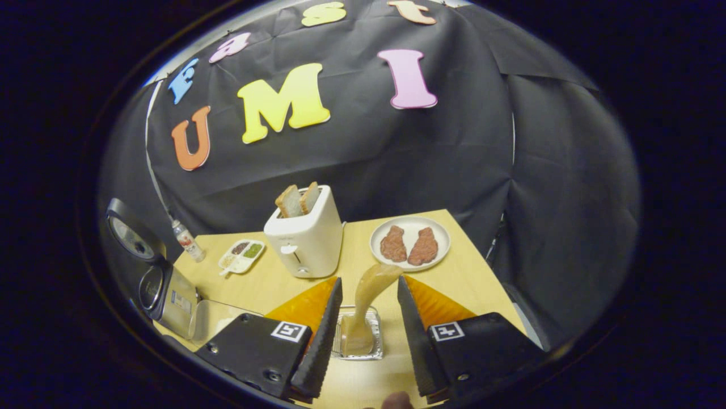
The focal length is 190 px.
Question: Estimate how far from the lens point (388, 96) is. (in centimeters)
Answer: approximately 52.4 centimeters

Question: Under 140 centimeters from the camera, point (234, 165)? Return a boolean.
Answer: true

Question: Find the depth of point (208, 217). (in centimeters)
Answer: approximately 67.1 centimeters

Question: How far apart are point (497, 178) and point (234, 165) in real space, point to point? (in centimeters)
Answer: approximately 112.1 centimeters

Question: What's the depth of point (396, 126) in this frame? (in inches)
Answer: approximately 22.7 inches

